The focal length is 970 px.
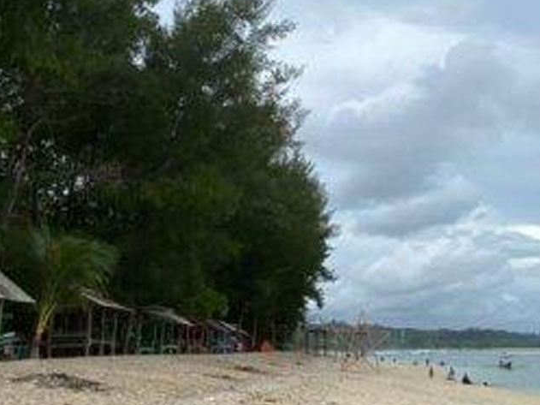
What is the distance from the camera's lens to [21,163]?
32289 mm

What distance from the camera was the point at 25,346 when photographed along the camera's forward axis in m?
35.1

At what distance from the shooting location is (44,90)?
31.3m

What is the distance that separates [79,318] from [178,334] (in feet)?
44.1

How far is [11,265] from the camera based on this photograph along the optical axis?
3271cm

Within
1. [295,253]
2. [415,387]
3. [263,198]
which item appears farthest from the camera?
[295,253]

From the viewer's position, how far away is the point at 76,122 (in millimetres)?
37232

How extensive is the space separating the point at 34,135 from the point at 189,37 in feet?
22.3

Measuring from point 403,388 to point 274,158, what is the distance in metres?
23.5

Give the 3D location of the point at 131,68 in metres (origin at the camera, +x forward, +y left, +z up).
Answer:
(35.70, 5.02, 4.89)

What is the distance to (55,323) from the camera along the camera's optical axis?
4310 cm

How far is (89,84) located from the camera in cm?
3398

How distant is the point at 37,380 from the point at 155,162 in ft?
61.7

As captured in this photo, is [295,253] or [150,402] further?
[295,253]

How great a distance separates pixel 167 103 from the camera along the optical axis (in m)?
37.4

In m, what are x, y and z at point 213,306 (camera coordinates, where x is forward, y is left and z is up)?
(50.12, 2.84, -5.24)

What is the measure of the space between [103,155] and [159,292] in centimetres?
916

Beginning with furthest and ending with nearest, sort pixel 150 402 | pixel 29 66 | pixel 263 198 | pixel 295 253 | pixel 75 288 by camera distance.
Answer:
pixel 295 253 → pixel 263 198 → pixel 75 288 → pixel 29 66 → pixel 150 402

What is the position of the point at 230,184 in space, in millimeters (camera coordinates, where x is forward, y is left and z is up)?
(38628, 1538, 716)

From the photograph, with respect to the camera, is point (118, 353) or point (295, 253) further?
point (295, 253)

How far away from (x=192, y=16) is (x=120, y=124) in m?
5.04

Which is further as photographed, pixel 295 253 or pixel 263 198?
pixel 295 253

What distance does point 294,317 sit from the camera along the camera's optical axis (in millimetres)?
80180
